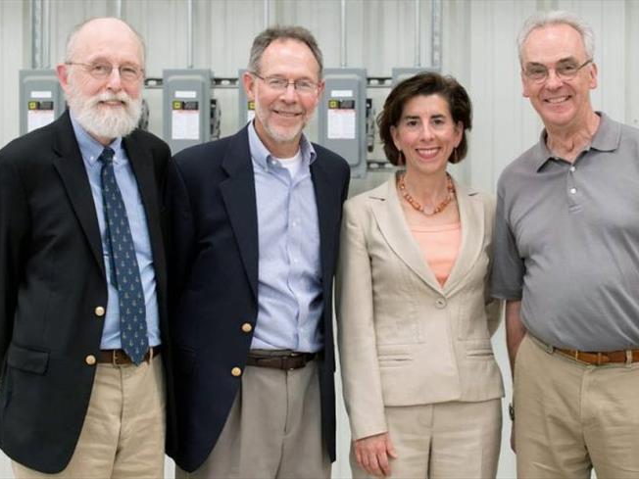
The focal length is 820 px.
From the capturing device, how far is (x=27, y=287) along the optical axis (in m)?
1.90

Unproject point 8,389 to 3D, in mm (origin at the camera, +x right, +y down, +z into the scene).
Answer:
(-705, 340, 1884)

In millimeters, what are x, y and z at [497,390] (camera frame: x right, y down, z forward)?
(468, 397, 2154)

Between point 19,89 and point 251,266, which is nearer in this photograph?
point 251,266

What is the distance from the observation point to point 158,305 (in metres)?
2.02

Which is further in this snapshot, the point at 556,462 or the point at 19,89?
the point at 19,89

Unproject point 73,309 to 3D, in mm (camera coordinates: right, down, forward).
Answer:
(-544, 154, 1839)

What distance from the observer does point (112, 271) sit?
1.90 metres

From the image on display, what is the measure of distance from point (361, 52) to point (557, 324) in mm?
2098

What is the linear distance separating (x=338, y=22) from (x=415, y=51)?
1.29ft

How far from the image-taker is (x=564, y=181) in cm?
211

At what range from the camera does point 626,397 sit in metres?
2.00

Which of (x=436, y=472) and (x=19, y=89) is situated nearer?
(x=436, y=472)

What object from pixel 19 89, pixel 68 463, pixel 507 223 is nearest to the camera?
pixel 68 463

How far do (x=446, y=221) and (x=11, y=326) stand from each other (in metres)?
1.13

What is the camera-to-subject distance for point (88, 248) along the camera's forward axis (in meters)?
1.87

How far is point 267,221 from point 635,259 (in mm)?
922

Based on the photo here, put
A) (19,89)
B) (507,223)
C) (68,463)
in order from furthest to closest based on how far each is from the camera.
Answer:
1. (19,89)
2. (507,223)
3. (68,463)

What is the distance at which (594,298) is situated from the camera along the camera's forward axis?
200 cm

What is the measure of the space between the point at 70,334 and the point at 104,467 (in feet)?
1.08

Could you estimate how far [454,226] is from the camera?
2.22 metres

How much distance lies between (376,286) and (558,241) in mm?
480

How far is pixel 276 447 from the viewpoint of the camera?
2.09 meters
